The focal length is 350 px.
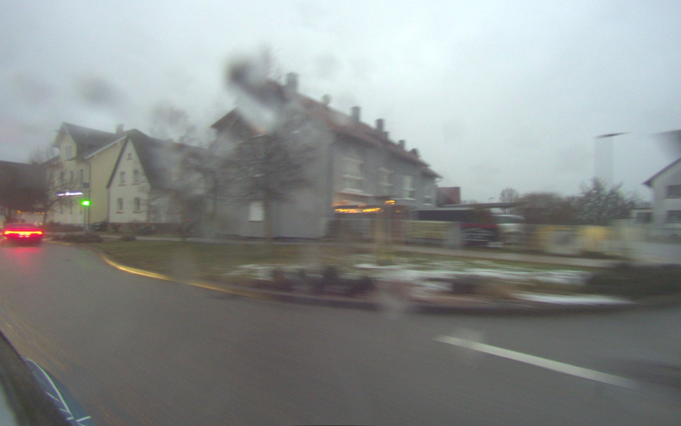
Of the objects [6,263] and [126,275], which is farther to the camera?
[6,263]

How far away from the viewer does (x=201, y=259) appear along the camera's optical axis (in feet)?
40.7

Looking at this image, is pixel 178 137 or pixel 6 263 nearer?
pixel 6 263

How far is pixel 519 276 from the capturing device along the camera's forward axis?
7.85 meters

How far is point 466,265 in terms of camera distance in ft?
31.7

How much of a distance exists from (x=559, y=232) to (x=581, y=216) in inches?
76.8

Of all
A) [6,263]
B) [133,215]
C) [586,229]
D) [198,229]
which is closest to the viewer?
[6,263]

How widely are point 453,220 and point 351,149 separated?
9.36 metres

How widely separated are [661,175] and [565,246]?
40.0 m

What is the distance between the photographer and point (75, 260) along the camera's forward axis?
13866 millimetres

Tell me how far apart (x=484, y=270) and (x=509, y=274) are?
22.9 inches

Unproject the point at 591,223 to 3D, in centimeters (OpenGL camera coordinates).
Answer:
(992, -45, -1370)

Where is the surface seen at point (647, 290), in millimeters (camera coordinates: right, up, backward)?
(4969, -1223, -5627)

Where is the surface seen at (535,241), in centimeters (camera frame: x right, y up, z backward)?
(790, -114, -1396)

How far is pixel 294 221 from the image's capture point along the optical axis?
2308 centimetres

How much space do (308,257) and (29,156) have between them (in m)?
33.5

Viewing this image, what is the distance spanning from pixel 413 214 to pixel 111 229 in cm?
3484

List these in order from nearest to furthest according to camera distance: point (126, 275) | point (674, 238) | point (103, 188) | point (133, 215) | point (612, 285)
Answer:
point (612, 285), point (126, 275), point (674, 238), point (133, 215), point (103, 188)

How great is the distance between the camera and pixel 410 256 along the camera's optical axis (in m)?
12.1

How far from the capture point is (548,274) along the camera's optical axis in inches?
307

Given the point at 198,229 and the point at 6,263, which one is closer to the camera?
the point at 6,263

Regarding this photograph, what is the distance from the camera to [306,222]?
22.5 metres

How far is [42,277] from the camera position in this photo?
9315 mm
